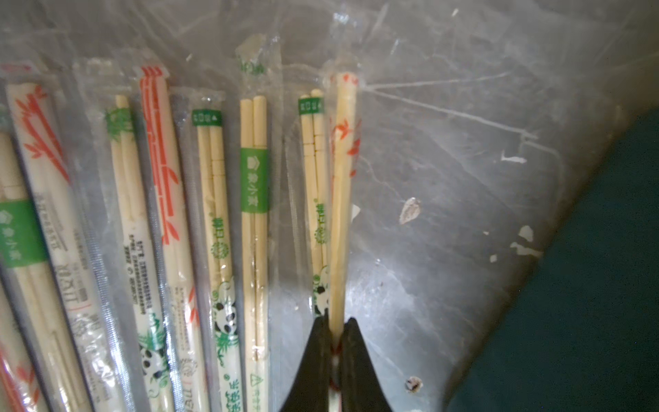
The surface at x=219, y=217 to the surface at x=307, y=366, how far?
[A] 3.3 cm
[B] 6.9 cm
B
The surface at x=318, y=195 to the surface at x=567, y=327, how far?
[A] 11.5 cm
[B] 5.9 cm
A
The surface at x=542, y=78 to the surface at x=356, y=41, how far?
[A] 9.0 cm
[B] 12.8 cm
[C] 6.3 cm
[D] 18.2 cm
A
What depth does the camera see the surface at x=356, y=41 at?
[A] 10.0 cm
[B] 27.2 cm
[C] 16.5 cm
A
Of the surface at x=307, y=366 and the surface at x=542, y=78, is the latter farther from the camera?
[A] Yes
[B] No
A
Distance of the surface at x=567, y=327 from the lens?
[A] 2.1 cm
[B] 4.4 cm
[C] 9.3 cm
C
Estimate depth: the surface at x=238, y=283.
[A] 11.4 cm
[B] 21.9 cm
A
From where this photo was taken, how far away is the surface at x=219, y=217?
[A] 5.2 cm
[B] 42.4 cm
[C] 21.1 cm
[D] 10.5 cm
D
